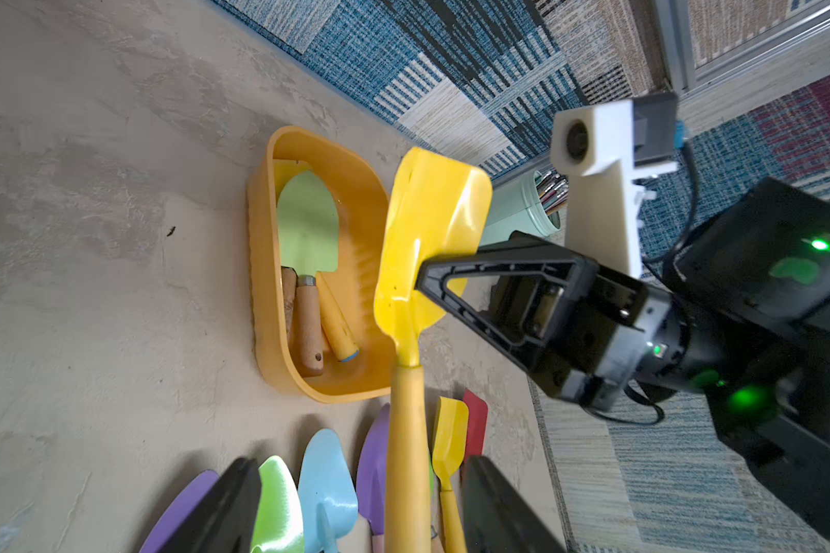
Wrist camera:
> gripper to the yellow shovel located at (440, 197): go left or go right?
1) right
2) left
1
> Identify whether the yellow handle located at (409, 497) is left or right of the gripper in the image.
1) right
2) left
1
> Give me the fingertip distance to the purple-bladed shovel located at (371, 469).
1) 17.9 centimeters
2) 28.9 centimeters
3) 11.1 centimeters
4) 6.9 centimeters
2
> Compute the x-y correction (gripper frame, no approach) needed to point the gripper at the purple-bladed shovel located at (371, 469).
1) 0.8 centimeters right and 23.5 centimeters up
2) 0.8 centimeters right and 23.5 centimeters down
2
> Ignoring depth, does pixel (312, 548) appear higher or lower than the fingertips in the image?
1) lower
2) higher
1
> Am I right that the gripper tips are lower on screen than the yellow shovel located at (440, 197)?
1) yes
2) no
1
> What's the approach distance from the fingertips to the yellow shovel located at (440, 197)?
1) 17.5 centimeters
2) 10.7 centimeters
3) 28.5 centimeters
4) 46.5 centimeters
2
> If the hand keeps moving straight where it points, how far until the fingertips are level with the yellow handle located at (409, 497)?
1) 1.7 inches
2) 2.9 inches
1
